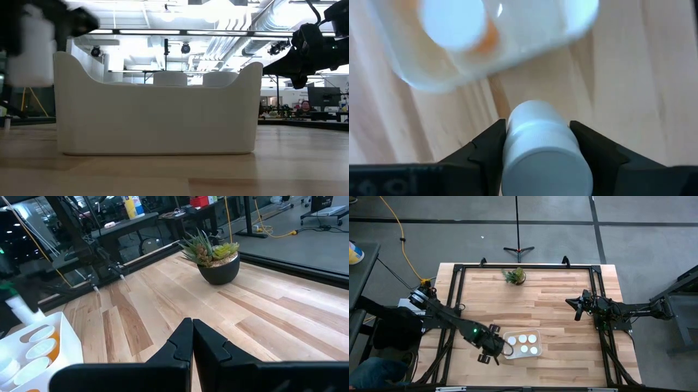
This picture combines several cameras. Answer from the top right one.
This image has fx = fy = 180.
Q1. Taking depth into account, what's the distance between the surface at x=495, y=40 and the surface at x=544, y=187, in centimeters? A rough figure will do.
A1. 16 cm.

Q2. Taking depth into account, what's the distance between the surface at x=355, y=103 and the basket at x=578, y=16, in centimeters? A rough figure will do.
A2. 27 cm.

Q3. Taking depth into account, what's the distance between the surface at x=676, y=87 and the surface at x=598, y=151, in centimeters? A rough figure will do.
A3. 19 cm.

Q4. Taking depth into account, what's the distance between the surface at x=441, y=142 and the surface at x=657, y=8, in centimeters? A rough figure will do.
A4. 28 cm.

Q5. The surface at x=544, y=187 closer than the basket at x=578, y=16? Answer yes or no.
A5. Yes.

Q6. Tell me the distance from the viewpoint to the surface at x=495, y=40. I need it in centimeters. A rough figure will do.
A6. 19 cm.

